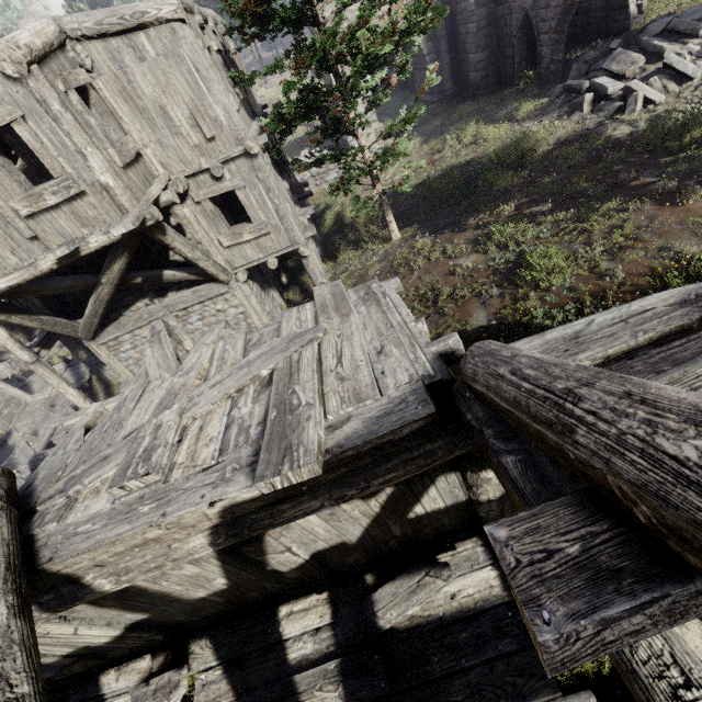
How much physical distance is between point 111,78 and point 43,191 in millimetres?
3096

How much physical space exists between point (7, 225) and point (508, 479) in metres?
9.41

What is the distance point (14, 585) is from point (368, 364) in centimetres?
309

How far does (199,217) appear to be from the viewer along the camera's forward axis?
9.32 metres

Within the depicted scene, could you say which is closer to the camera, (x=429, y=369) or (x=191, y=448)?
(x=429, y=369)

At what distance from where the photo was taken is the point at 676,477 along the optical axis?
91 cm

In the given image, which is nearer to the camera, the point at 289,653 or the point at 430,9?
the point at 289,653

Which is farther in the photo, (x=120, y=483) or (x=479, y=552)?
(x=479, y=552)

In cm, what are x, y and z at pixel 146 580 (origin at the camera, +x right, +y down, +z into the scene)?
(-208, 234, 357)

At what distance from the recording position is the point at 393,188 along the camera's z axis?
461 inches

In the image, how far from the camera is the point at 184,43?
7246 millimetres

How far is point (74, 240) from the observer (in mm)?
6902

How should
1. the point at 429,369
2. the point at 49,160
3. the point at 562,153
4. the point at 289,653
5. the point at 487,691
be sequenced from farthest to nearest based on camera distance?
the point at 562,153 > the point at 49,160 > the point at 289,653 > the point at 487,691 > the point at 429,369

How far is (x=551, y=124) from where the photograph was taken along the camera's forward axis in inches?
520

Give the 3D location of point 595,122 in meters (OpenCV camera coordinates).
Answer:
(8.18, -7.66, 11.76)

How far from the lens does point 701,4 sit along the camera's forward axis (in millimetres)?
12141

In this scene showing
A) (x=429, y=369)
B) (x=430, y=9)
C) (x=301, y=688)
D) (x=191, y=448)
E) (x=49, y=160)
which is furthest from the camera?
(x=430, y=9)

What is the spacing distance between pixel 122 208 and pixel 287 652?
7.85m

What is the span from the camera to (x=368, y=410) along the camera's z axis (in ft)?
9.34

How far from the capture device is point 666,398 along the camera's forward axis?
3.59 feet

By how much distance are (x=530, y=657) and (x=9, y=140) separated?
41.7 feet

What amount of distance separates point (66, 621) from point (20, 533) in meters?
1.40

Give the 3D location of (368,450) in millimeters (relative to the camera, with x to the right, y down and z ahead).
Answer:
(133, 775, 2740)
